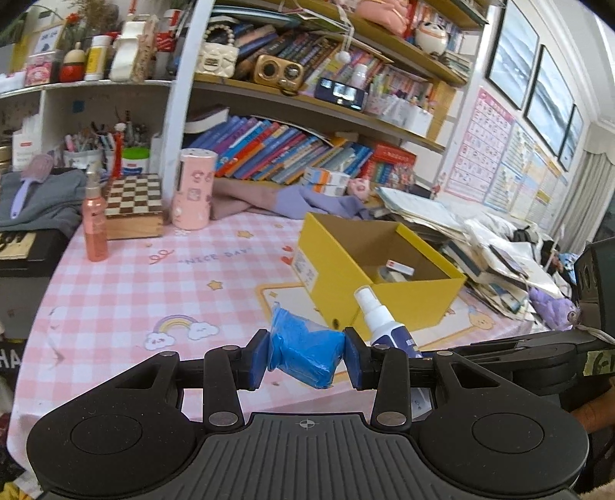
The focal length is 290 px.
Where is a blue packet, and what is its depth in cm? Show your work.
Position in the image: (308, 351)
Edge pixels: (270, 335), (339, 361)
Span in the image = √((339 − 270)² + (361 − 335)²) = 74 px
True span ≈ 3.6 cm
Distance from the camera = focal length × true span ÷ span in the image = 290 × 3.6 ÷ 74 = 14.1 cm
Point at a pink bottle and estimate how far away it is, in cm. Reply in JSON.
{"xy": [197, 164], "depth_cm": 51.5}
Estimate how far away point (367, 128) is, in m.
1.05
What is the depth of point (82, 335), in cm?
28.6
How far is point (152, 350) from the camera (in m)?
0.32
